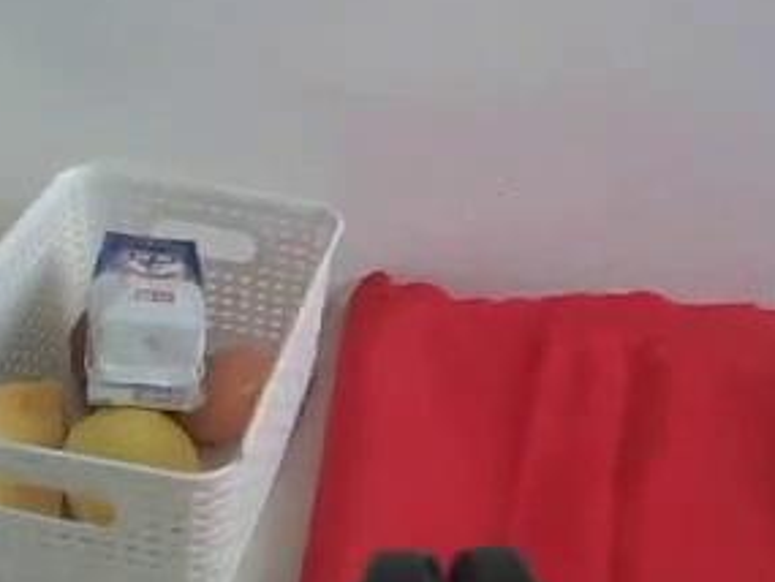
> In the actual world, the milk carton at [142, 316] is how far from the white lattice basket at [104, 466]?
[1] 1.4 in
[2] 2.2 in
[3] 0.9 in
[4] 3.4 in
4
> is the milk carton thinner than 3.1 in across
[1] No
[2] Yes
2
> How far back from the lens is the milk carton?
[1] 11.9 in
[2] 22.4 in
2
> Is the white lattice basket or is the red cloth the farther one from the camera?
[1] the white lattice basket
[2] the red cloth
2
